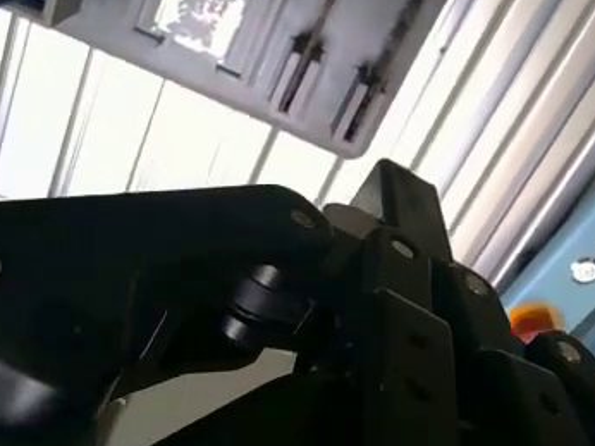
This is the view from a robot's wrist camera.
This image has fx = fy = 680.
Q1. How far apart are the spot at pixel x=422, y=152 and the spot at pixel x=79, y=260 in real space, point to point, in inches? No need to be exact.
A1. That's roughly 12 inches.

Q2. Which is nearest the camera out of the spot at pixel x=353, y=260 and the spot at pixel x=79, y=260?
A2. I'd say the spot at pixel x=79, y=260.

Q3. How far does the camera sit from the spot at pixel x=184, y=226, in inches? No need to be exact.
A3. Looks like 4 inches.

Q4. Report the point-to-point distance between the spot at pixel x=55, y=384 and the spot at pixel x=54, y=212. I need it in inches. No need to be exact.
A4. It comes to 1 inch.

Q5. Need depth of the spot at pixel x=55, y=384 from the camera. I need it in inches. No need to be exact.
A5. Looks like 3 inches.

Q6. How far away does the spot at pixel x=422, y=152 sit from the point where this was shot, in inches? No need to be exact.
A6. Close to 15 inches.

